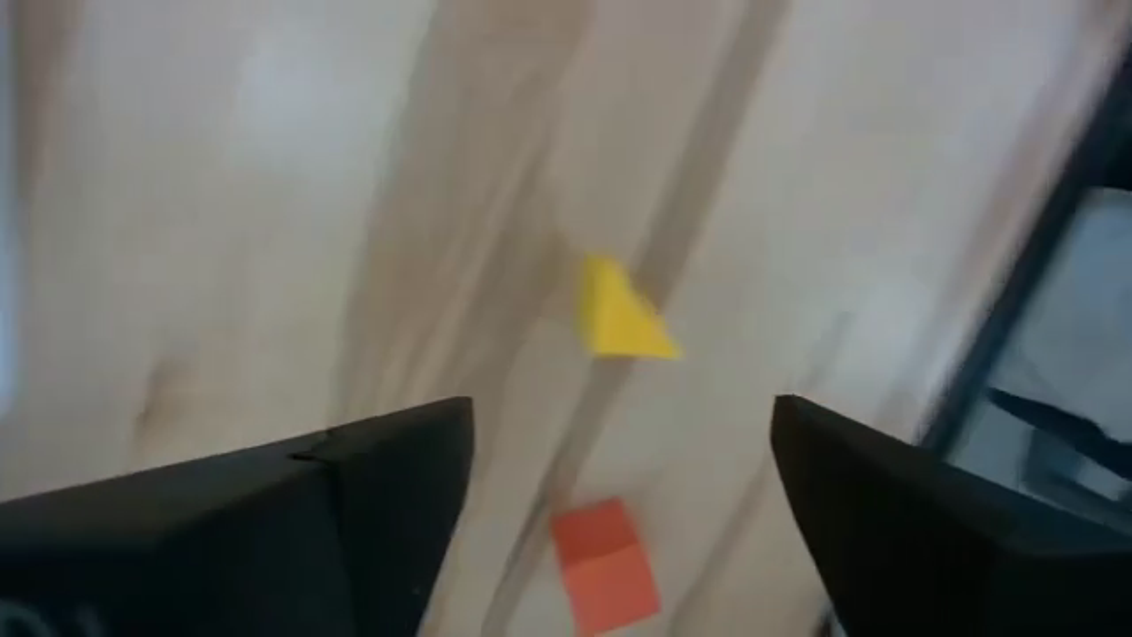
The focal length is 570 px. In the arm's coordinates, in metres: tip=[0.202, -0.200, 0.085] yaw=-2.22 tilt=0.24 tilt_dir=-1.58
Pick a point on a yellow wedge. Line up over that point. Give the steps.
Yellow wedge: at (621, 314)
Going straight down, the gripper lands at: (549, 321)
Error right in the picture ~ 0.018 m
Error up in the picture ~ 0.008 m
Picture right, in the arm's axes = (cos(yaw), sin(yaw)) = (cos(-2.22), sin(-2.22)) = (-0.605, -0.797)
Picture up, in the arm's axes = (-sin(yaw), cos(yaw)) = (0.797, -0.605)
Move = error right * picture right + error up * picture up = 0.018 * (-0.605, -0.797) + 0.008 * (0.797, -0.605) = (-0.005, -0.019) m
New position = tip + move = (0.202, -0.200) + (-0.005, -0.019) = (0.197, -0.219) m
Length of the move = sqrt((-0.005)**2 + (-0.019)**2) = 0.01965 m
Lined up already (within 0.02 m)? 0.01965 < 0.02, so yes
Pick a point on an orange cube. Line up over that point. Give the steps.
Orange cube: at (602, 565)
Going straight down, the gripper lands at: (549, 321)
Error right in the picture ~ 0.013 m
Error up in the picture ~ -0.080 m
Picture right, in the arm's axes = (cos(yaw), sin(yaw)) = (cos(-2.22), sin(-2.22)) = (-0.605, -0.797)
Picture up, in the arm's axes = (-sin(yaw), cos(yaw)) = (0.797, -0.605)
Move = error right * picture right + error up * picture up = 0.013 * (-0.605, -0.797) + (-0.080) * (0.797, -0.605) = (-0.072, 0.038) m
New position = tip + move = (0.202, -0.200) + (-0.072, 0.038) = (0.130, -0.162) m
Length of the move = sqrt((-0.072)**2 + 0.038**2) = 0.081 m
Lined up already (within 0.02 m)? 0.081 >= 0.02, so no
